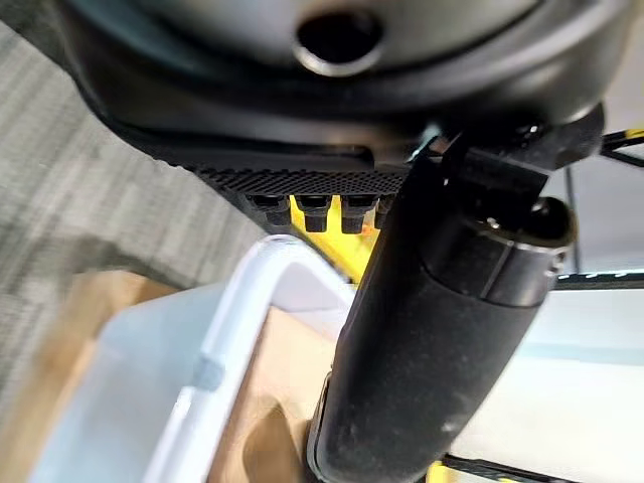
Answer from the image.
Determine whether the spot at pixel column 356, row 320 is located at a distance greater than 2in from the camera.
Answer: yes
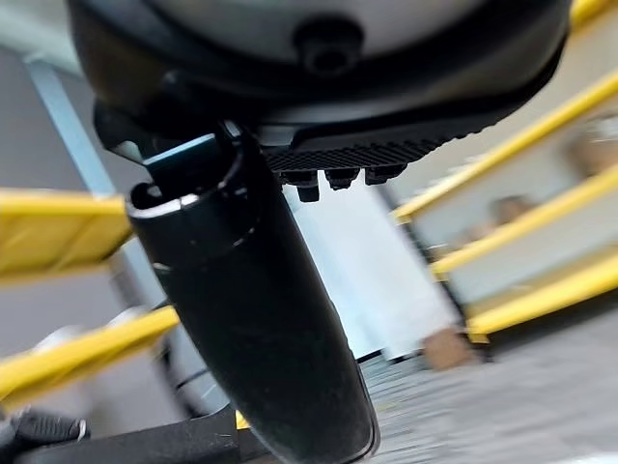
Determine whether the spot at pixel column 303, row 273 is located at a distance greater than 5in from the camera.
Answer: no
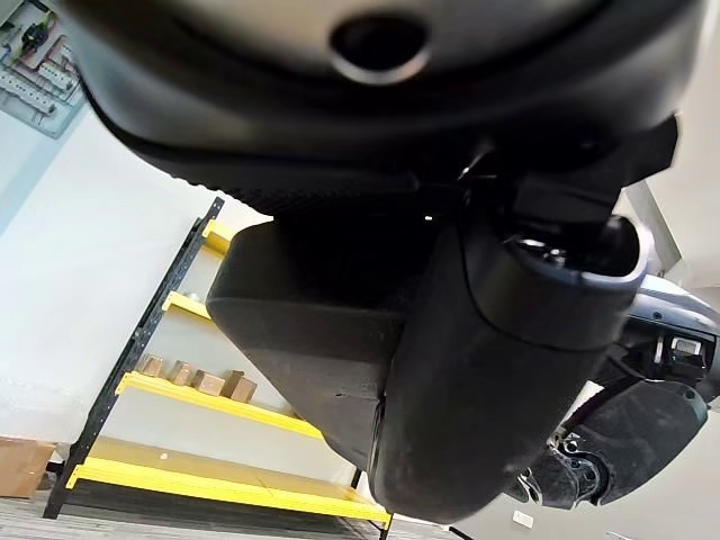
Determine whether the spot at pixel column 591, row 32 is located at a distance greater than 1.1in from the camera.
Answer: yes
